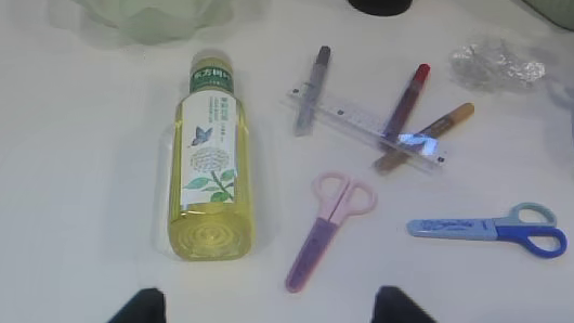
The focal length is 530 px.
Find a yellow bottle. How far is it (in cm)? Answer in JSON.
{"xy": [210, 207], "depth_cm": 36.5}
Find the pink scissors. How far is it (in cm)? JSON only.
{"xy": [338, 207], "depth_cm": 44.2}
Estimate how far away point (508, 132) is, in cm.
50.6
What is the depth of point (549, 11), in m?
0.622
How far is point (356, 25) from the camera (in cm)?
61.3
